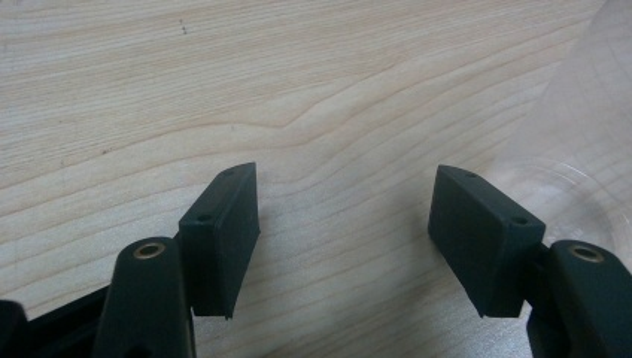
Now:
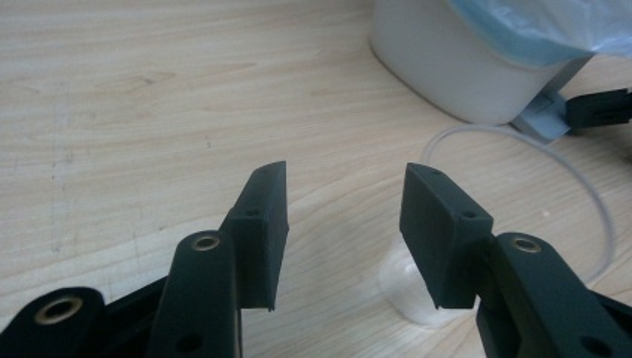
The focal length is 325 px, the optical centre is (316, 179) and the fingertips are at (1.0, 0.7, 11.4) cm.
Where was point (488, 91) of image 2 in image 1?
out of view
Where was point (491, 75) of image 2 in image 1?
out of view
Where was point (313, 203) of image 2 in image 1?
[346, 105]
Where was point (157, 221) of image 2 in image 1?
[99, 141]
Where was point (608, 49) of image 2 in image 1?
out of view
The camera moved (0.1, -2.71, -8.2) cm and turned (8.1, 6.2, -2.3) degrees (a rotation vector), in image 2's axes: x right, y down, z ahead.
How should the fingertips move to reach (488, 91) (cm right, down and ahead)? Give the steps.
Same point in image 1: out of view, so can't triangulate
Estimated depth ≈ 25.7 cm
Right of the camera = (x - centre x) · depth / focal length = (488 - 316) · 25.7 / 325 = 13.6 cm
Down from the camera = (y - centre y) · depth / focal length = (91 - 179) · 25.7 / 325 = -7.0 cm
Offset = (right, down, depth) - fingertips = (13.6, -7.0, 25.7) - (1.0, 0.7, 11.4) = (12.6, -7.7, 14.3) cm
Is that point where the fingertips would close? no
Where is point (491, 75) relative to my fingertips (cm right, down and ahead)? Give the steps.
Same point in image 1: out of view, so can't triangulate
Estimated depth ≈ 24.6 cm
Right of the camera ≈ 13.4 cm
Down from the camera ≈ -8.0 cm
Offset = (right, down, depth) - fingertips = (13.4, -8.0, 24.6) - (1.0, 0.7, 11.4) = (12.4, -8.7, 13.2) cm
Is that point where the fingertips would close? no
